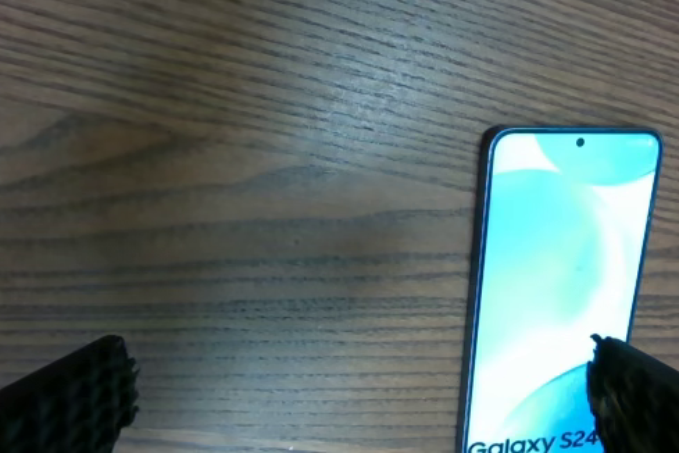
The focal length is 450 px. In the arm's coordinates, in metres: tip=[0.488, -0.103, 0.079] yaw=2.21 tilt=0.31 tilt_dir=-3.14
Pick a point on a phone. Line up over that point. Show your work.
Phone: at (568, 177)
Spot straight below the gripper: (307, 247)
Offset right in the image ≈ 0.101 m
Offset up in the image ≈ 0.027 m
Image right, in the arm's axes = (cos(yaw), sin(yaw)) = (cos(2.21), sin(2.21)) = (-0.597, 0.803)
Image up, in the arm's axes = (-sin(yaw), cos(yaw)) = (-0.803, -0.597)
Move = offset right × image right + offset up × image up = 0.101 × (-0.597, 0.803) + 0.027 × (-0.803, -0.597) = (-0.082, 0.065) m
New position = tip + move = (0.488, -0.103) + (-0.082, 0.065) = (0.406, -0.038) m
Distance to move = √((-0.082)² + 0.065²) = 0.105 m
Lined up already (within 0.02 m)? 0.105 ≥ 0.02, so no
